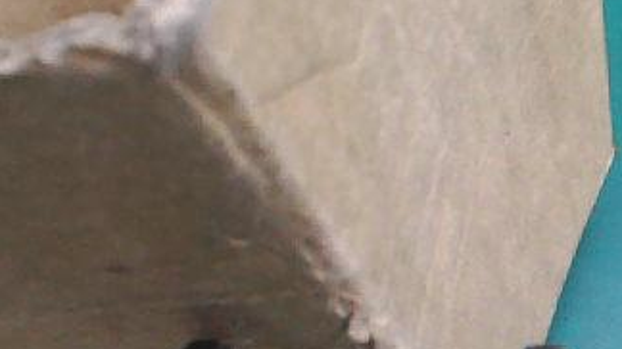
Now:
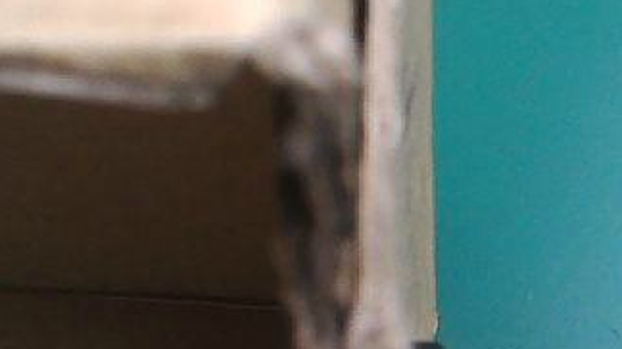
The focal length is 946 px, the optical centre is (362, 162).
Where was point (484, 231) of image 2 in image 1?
out of view
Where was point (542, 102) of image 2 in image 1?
out of view
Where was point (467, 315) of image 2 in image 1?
out of view
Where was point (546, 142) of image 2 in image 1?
out of view
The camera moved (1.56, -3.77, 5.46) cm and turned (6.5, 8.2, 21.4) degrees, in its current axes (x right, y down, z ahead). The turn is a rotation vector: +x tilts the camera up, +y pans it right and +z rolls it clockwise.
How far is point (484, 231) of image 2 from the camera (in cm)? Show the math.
Match in image 1: out of view, so can't triangulate
Estimated depth ≈ 25.5 cm
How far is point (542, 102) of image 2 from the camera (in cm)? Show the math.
Match in image 1: out of view, so can't triangulate
Estimated depth ≈ 27.4 cm
